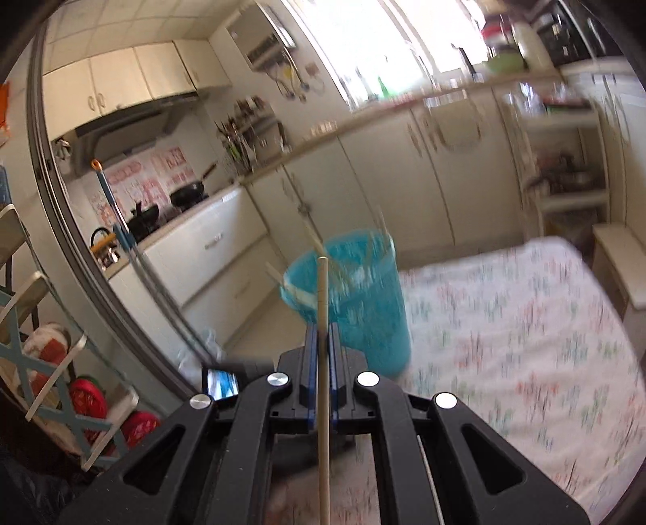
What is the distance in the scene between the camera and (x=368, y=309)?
23.2cm

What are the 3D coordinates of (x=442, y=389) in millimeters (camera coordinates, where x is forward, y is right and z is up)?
(240, 139, -137)

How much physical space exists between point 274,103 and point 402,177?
4.066 ft

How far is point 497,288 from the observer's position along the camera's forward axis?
31.5 centimetres

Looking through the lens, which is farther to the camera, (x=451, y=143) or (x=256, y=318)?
(x=256, y=318)

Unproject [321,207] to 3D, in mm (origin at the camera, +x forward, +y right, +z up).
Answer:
(1325, -8, 345)

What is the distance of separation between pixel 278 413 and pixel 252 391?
0.011m

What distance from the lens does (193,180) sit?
1.750 meters

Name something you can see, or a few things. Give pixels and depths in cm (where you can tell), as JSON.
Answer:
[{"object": "pale wooden chopstick", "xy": [322, 307]}, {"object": "wok", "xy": [190, 194], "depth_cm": 141.4}, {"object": "holder", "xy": [351, 291], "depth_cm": 21.7}, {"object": "shelf rack", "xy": [47, 367]}]

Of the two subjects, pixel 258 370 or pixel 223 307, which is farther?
pixel 223 307

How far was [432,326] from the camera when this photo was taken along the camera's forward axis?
33.0 cm

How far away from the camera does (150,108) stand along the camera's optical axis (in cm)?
100.3

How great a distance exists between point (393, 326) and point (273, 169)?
4.189ft

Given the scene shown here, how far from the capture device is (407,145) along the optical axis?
36.29 inches

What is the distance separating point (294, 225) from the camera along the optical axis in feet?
4.882

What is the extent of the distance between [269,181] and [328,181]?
377mm

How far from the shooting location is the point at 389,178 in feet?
3.457

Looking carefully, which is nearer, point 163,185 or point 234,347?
point 234,347
